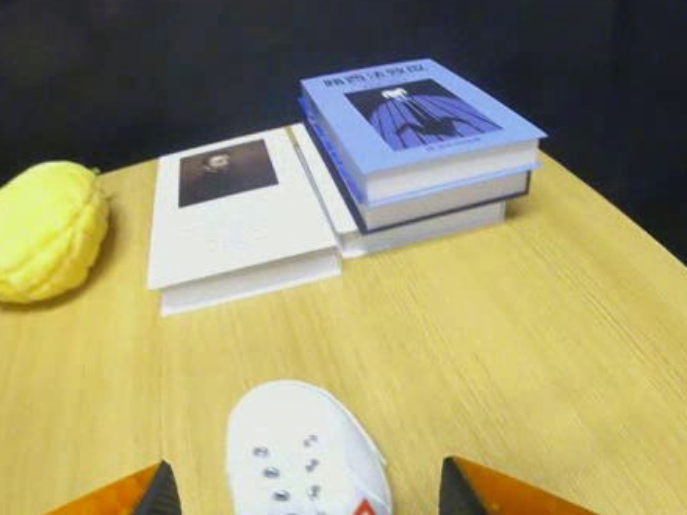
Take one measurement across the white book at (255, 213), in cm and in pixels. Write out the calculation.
Actual span ≈ 16.3 cm
Edge pixels: (151, 239), (318, 198)
Apparent span = √((318 - 151)² + (239 - 198)²) = 172 px
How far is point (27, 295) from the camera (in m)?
0.437
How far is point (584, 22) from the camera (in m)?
0.692
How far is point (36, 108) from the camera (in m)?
0.674
